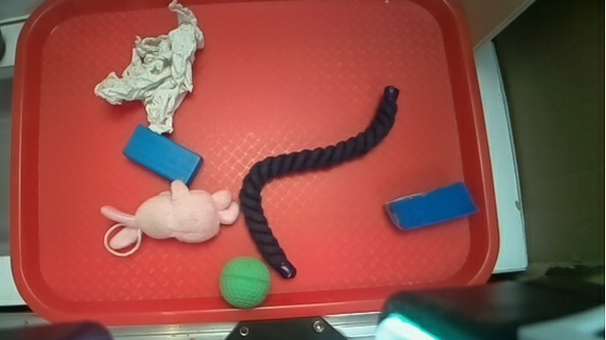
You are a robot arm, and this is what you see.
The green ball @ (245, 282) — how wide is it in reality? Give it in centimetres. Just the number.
3.7

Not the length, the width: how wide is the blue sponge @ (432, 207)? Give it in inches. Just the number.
1.0

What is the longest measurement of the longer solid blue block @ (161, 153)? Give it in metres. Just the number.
0.061

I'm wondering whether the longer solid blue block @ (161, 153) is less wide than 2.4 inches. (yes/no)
Yes

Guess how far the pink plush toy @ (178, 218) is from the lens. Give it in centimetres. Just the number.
25.3

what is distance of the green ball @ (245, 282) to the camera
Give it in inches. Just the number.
9.8

